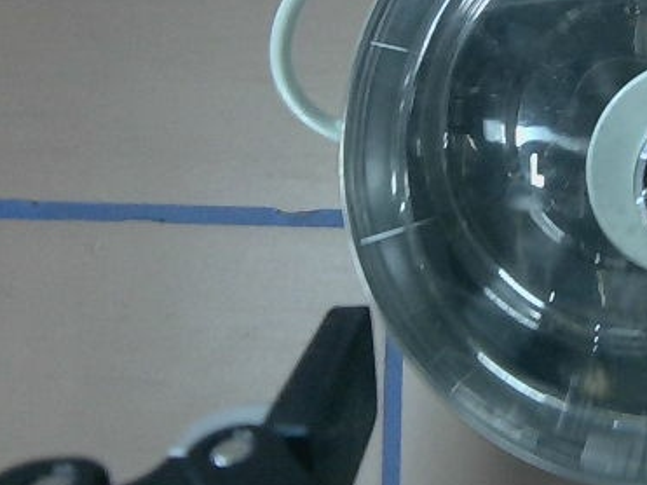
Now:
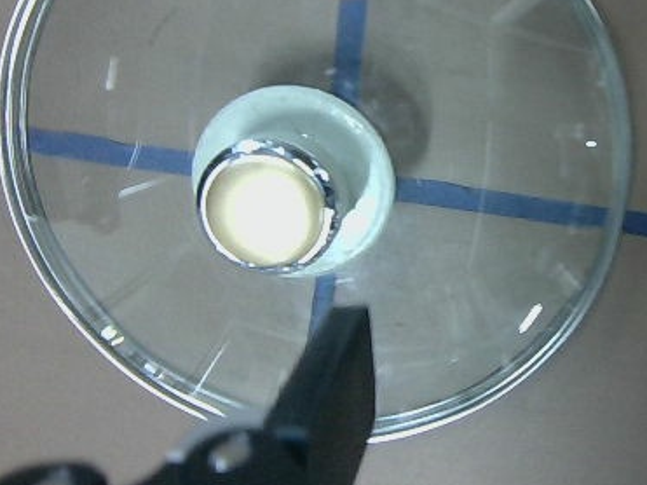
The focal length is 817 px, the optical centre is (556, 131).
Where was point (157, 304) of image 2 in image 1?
out of view
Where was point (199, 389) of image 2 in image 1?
out of view
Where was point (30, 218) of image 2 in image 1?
out of view
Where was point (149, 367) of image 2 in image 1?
out of view
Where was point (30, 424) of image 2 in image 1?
out of view
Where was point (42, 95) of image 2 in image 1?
out of view
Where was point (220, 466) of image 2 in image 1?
on the gripper
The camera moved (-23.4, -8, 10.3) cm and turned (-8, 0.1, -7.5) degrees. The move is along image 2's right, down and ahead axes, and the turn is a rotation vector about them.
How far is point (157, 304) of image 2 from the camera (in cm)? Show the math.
Same point in image 1: out of view, so can't triangulate
Depth ≈ 32.8 cm
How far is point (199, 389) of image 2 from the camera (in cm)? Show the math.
Same point in image 1: out of view, so can't triangulate
Depth ≈ 33.8 cm
